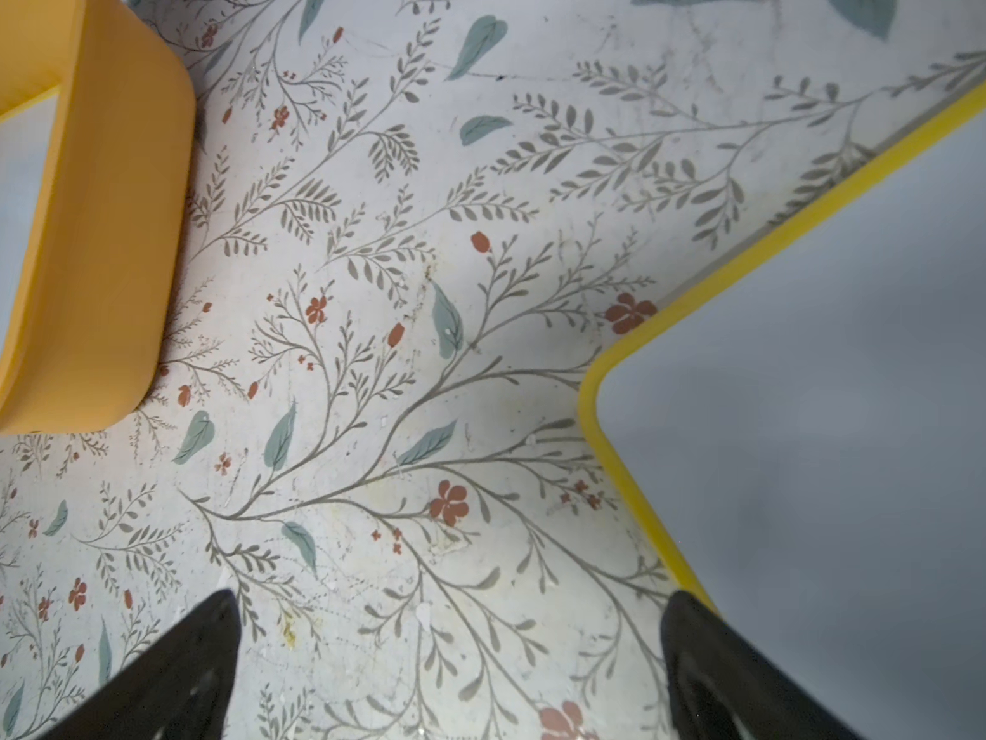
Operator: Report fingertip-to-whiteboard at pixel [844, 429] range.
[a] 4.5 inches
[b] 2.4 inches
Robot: [a] 4.5 inches
